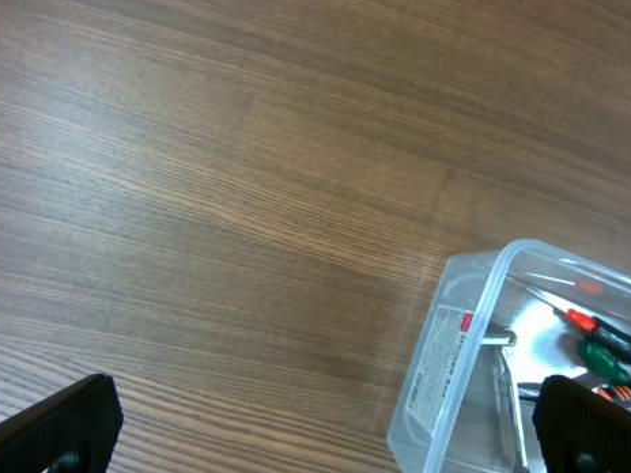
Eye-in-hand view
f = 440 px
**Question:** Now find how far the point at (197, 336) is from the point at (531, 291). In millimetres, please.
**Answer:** 269 mm.

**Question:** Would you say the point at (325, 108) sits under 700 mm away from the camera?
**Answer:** Yes.

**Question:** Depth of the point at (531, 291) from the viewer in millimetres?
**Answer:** 361 mm.

